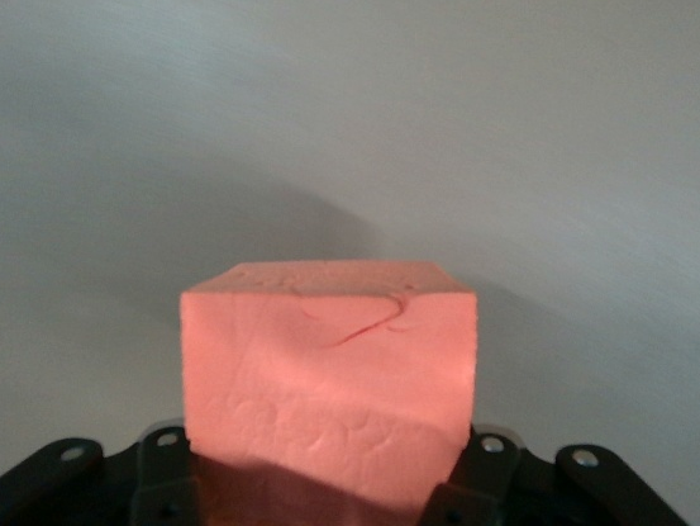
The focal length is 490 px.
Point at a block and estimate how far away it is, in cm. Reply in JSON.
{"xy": [329, 373], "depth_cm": 10.4}
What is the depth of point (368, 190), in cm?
20.6
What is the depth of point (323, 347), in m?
0.103
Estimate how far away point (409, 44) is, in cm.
20.0
